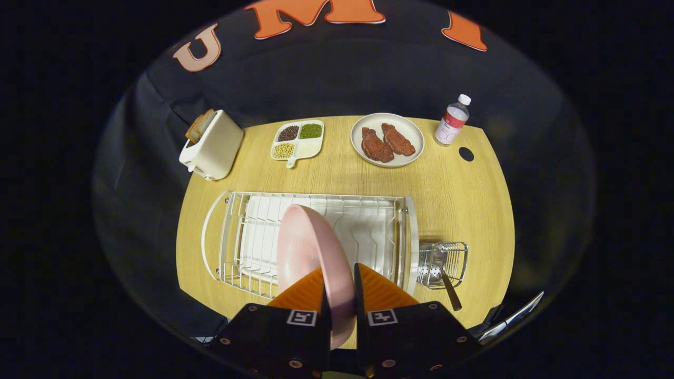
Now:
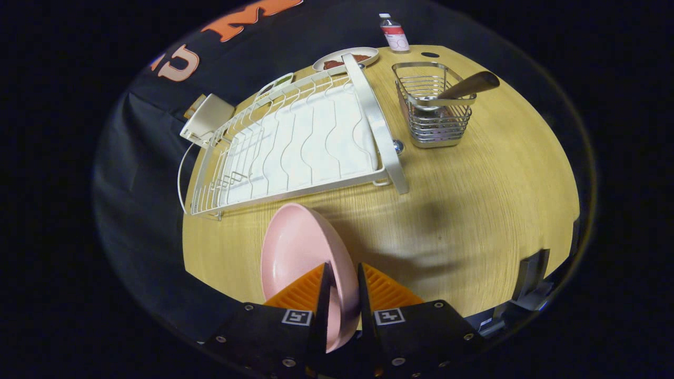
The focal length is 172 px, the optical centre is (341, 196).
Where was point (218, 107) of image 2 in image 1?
[226, 132]
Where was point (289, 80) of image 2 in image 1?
[319, 137]
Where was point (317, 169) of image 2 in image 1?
hidden
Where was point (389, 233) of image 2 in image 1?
hidden
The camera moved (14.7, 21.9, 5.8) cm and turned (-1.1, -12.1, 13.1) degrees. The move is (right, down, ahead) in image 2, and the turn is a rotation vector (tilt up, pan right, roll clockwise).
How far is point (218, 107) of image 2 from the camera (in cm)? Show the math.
In image 1: (226, 132)
Lens distortion: too large to triangulate
Depth ~ 41.9 cm
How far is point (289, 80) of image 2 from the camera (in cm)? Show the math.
In image 1: (319, 137)
Lens distortion: too large to triangulate
Depth ~ 38.6 cm
